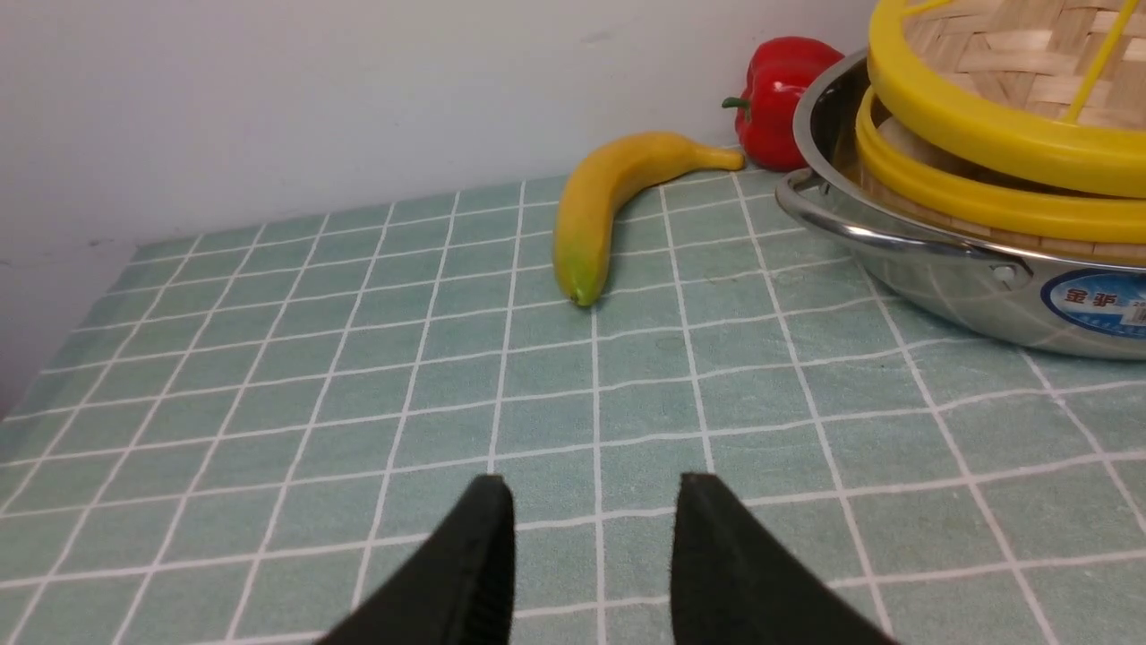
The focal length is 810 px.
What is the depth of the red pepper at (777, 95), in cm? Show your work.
True span ≈ 7.7 cm
Endpoints: (754, 161), (798, 37)
Span in the image = √((798 − 754)² + (161 − 37)²) = 132 px
Depth = focal length × true span ÷ span in the image = 810 × 7.7 ÷ 132 = 47.2 cm
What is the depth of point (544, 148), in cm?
54.6
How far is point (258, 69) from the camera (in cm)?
50.1
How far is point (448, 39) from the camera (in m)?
0.498
